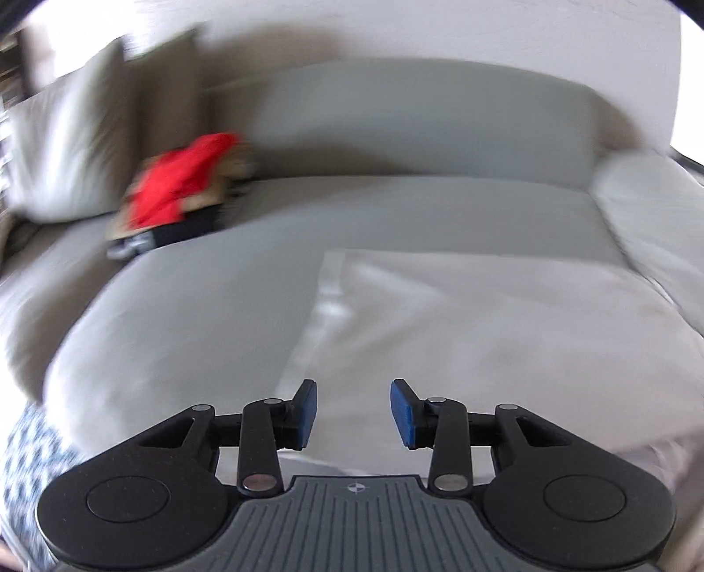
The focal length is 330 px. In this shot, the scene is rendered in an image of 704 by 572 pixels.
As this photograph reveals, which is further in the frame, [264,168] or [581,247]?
[264,168]

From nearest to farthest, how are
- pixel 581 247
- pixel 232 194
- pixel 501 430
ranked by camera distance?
pixel 501 430 → pixel 581 247 → pixel 232 194

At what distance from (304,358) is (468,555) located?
0.21 m

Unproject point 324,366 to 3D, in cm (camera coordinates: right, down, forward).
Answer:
(-2.4, 4.2, 23.0)

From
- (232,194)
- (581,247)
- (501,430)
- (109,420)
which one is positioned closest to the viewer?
(501,430)

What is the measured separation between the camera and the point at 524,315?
0.806 ft

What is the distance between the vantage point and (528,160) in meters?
0.51

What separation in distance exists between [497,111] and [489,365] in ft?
1.69

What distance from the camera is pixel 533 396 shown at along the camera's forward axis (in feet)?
0.63

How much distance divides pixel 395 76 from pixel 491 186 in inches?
11.96

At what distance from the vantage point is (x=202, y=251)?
1.233 feet

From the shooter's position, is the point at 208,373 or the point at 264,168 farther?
the point at 264,168

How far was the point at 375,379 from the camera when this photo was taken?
21.5 centimetres

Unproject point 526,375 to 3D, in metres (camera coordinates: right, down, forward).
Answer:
(0.120, 0.048, 0.205)

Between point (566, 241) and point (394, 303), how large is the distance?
23.1 cm

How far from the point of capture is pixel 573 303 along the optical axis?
9.83 inches

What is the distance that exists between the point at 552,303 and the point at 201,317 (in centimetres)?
32.6

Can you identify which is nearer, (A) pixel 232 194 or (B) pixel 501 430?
(B) pixel 501 430

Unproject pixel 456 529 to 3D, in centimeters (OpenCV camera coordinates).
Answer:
(1.8, 3.9, 4.6)

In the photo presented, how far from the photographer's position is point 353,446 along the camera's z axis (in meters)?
0.19

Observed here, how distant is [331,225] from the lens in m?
0.38

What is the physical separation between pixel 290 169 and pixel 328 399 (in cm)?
48.9

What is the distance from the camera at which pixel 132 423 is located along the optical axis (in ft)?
0.69
